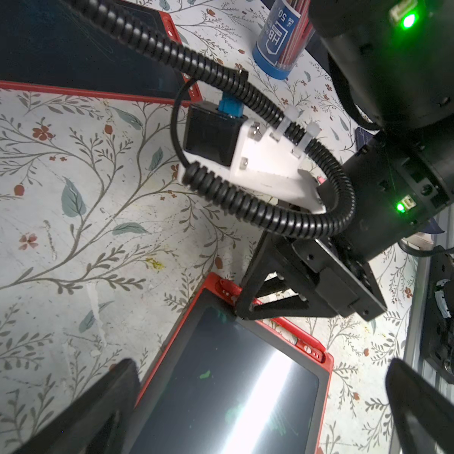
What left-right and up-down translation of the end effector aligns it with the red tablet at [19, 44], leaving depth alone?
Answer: 20.5 cm left; 12.0 cm up
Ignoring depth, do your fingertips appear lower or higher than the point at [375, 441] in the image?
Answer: higher
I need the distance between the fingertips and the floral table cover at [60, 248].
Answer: 16.5 cm
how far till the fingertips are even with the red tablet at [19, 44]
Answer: 19.7 cm
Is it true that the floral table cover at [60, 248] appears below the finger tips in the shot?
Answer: no
